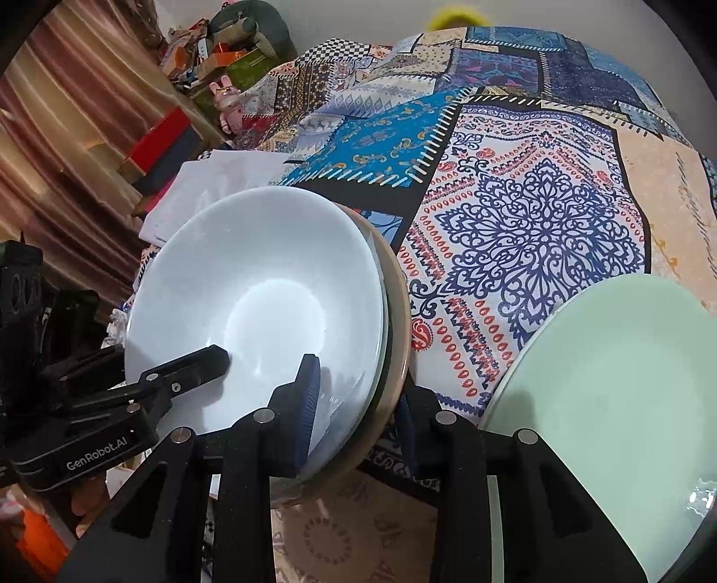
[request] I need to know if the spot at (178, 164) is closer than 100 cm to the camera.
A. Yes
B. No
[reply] A. Yes
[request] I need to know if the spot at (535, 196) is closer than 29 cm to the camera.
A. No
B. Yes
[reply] B. Yes
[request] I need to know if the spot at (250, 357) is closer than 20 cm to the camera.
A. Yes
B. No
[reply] A. Yes
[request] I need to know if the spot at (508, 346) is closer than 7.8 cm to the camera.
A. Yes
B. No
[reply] B. No
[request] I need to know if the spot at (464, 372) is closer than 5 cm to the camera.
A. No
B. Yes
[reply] A. No
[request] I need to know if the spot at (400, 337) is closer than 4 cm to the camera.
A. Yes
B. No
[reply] B. No
